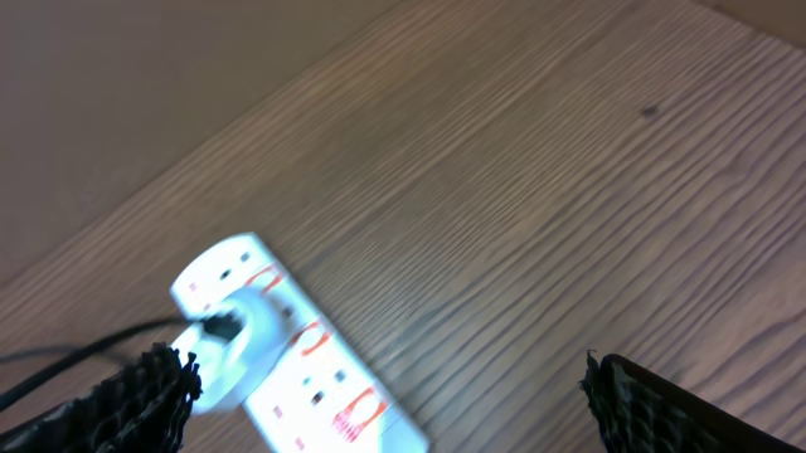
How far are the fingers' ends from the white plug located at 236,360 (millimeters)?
Around 162 mm, I'd say.
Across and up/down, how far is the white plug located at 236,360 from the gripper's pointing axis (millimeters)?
You'd move 90 mm left and 90 mm down.
